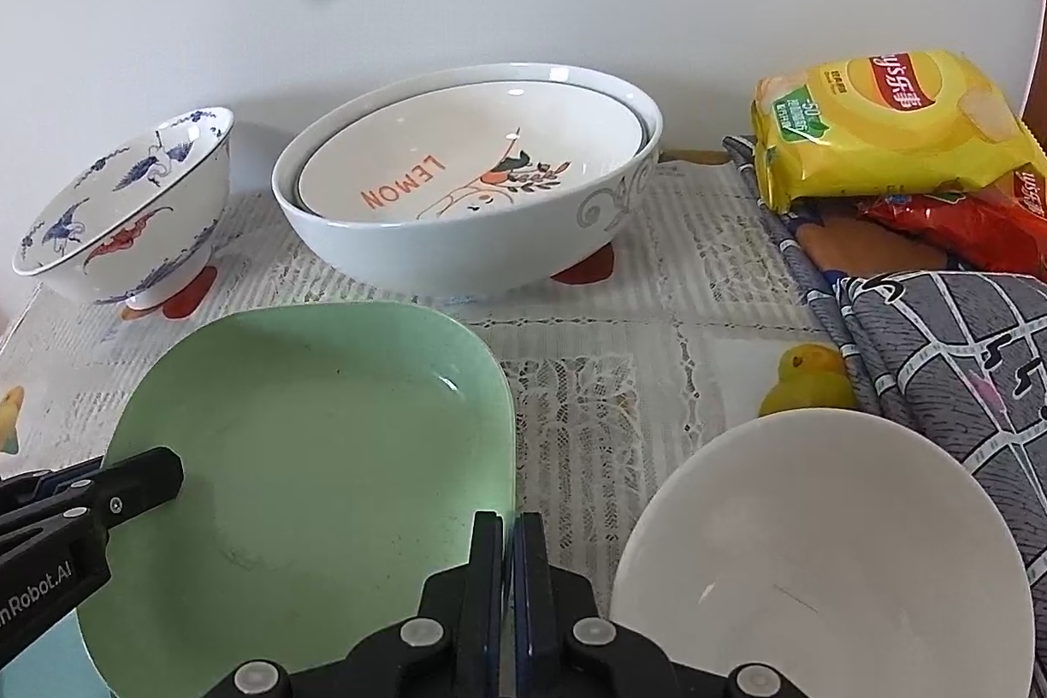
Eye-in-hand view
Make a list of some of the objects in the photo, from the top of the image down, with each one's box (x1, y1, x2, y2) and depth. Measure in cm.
large white bowl: [272, 63, 663, 298]; 19.2 cm
white lemon print bowl: [272, 63, 663, 298]; 29.6 cm
white round plate: [298, 81, 645, 223]; 30.8 cm
blue floral white bowl: [13, 107, 234, 310]; 21.7 cm
white round plate: [13, 107, 234, 275]; 30.9 cm

